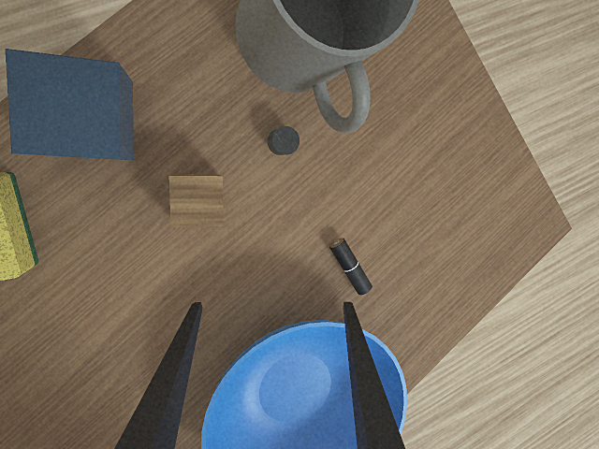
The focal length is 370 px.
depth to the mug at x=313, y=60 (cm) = 19.6
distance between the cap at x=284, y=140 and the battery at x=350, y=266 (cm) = 11.3
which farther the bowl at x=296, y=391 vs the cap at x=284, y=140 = bowl
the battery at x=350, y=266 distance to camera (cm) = 30.0
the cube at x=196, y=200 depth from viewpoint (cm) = 23.9
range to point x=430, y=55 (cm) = 30.4
